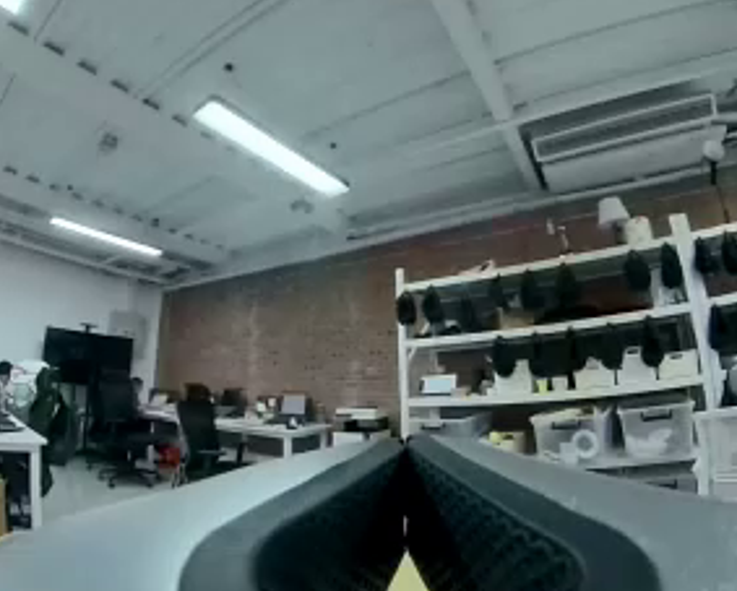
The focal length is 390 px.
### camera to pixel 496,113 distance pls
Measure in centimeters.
Pixel 496,113 sits about 224.1 centimeters away.

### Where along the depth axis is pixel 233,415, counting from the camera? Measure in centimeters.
I'd estimate 464.2 centimeters.

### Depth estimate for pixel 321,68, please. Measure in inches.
Depth: 84.7 inches.

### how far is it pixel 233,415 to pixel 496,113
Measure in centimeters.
Approximately 428.2 centimeters.

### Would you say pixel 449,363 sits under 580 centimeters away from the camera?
Yes.

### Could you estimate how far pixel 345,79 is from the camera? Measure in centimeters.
Roughly 225.0 centimeters from the viewpoint.

